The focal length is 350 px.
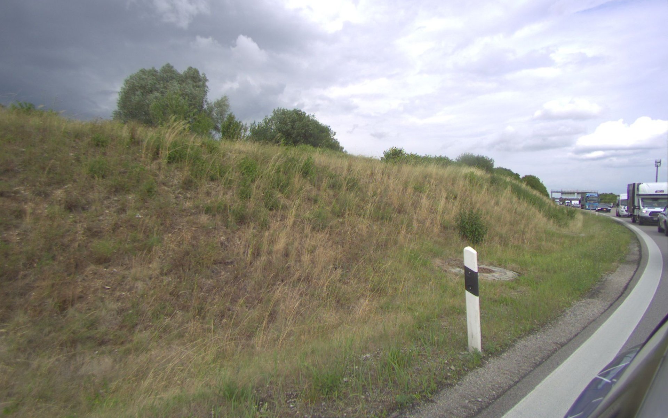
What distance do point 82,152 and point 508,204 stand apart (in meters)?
21.3

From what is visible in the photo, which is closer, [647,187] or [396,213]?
[396,213]

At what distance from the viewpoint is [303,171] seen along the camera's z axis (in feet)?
32.9

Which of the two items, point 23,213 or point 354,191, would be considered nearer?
point 23,213

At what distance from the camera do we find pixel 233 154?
891 centimetres

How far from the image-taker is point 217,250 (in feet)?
20.0

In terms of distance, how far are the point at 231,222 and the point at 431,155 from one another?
39.8 m

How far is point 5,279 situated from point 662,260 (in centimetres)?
1424

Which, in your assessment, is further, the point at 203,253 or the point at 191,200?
the point at 191,200

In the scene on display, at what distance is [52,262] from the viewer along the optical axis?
4.63 meters

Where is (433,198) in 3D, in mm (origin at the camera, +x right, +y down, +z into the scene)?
(4234, -265, 14112)

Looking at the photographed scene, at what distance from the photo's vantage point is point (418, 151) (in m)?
44.0

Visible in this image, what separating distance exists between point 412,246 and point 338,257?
2738 mm

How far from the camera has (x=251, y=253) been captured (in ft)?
20.6

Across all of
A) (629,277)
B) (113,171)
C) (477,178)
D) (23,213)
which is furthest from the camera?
(477,178)

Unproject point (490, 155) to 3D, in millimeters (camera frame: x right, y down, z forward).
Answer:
(33066, -9887, 71185)

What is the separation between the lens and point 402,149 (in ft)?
157

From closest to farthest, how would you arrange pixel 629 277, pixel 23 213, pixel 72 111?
pixel 23 213, pixel 72 111, pixel 629 277

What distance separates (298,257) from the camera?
6.88 metres

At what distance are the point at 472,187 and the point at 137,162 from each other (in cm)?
1673

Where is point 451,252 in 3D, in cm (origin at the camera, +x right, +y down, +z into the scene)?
(336, 125, 955)

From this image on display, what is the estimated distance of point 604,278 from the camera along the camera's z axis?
7.40 meters

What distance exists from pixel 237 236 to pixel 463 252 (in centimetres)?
655
